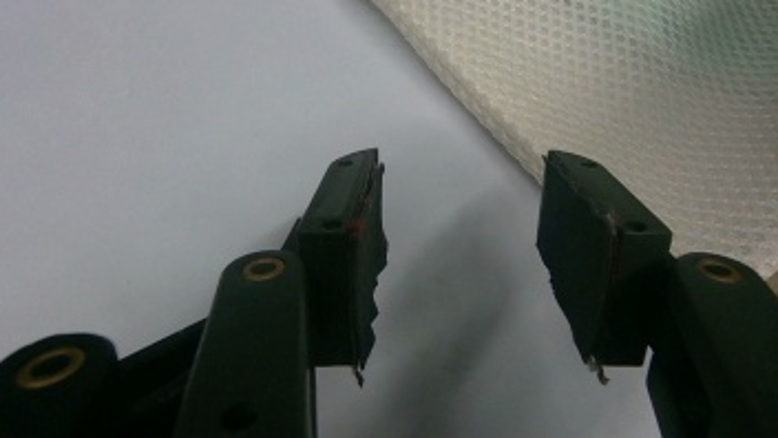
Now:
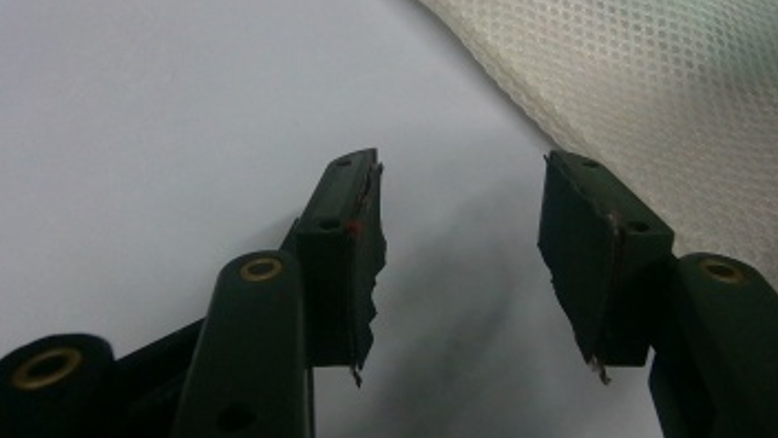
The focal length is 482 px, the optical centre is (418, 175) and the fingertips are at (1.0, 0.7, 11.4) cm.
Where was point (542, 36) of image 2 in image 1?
[482, 28]
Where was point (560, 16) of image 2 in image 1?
[501, 7]
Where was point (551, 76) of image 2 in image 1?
[489, 68]
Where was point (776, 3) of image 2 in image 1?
out of view
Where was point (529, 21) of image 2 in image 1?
[469, 12]
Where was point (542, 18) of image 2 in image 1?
[482, 10]
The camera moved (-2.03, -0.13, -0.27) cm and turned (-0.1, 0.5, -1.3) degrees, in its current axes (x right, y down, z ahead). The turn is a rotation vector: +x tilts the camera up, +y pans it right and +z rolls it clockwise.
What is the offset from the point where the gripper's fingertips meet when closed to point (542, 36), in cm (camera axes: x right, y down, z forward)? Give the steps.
Match in image 1: (482, 28)
Lens distortion: small
With the camera's turn undone = (482, 28) rotated by (0.1, -0.5, 1.3) degrees = (481, 29)
Parallax in x = 481 - 542 = -61 px
Pixels from centre = 481 - 418 = 63 px
Depth = (focal length * move right - pixels from centre * move ahead) / parallax = (482 * (-2.03) - 63 * (-0.27)) / (-61) = (-978.46 - (-17.01)) / (-61) = -961.45 / (-61) = 15.8 cm
Right of the camera = (x - centre x) * depth / focal length = (542 - 418) * 15.8 / 482 = 4.1 cm
Down from the camera = (y - centre y) * depth / focal length = (36 - 175) * 15.8 / 482 = -4.6 cm
Offset = (right, down, depth) - fingertips = (4.1, -4.6, 15.8) - (1.0, 0.7, 11.4) = (3.1, -5.3, 4.4) cm
Between the fingers? no
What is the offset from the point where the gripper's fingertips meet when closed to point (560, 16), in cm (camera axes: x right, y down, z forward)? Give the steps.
Match in image 1: (501, 7)
Lens distortion: small
With the camera's turn undone = (501, 7) rotated by (0.1, -0.5, 1.3) degrees = (501, 8)
Parallax in x = 501 - 560 = -59 px
Pixels from centre = 501 - 418 = 83 px
Depth = (focal length * move right - pixels from centre * move ahead) / parallax = (482 * (-2.03) - 83 * (-0.27)) / (-59) = (-978.46 - (-22.41)) / (-59) = -956.05 / (-59) = 16.2 cm
Right of the camera = (x - centre x) * depth / focal length = (560 - 418) * 16.2 / 482 = 4.8 cm
Down from the camera = (y - centre y) * depth / focal length = (16 - 175) * 16.2 / 482 = -5.3 cm
Offset = (right, down, depth) - fingertips = (4.8, -5.3, 16.2) - (1.0, 0.7, 11.4) = (3.8, -6.0, 4.8) cm
Between the fingers? no
